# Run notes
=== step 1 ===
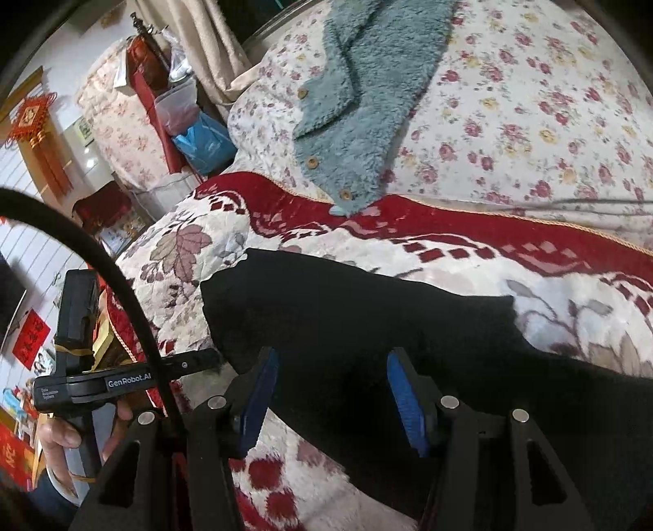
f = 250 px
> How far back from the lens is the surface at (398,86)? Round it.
approximately 31 cm
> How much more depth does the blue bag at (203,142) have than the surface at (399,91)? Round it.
approximately 47 cm
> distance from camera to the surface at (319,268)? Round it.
approximately 25 cm
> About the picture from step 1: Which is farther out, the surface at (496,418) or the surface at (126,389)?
the surface at (126,389)
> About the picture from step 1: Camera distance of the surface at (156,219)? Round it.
approximately 122 cm
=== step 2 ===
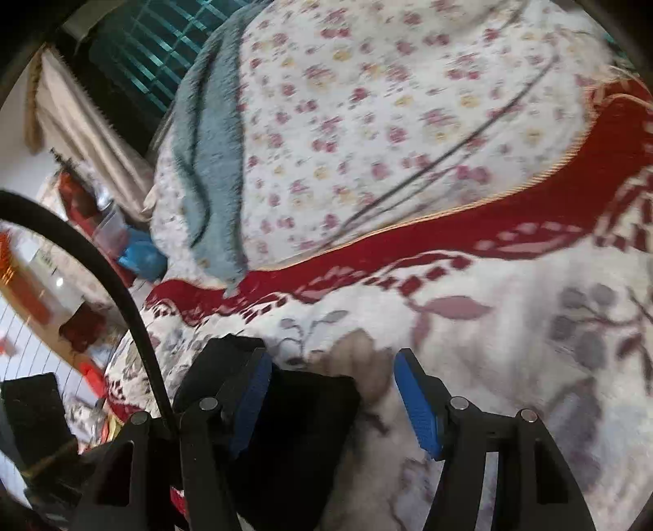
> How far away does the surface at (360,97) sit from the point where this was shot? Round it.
approximately 31 cm
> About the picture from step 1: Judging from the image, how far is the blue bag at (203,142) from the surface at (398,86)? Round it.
approximately 81 cm
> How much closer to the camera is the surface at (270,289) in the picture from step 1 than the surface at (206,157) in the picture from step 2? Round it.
25 cm
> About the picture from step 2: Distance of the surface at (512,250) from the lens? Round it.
approximately 20 cm
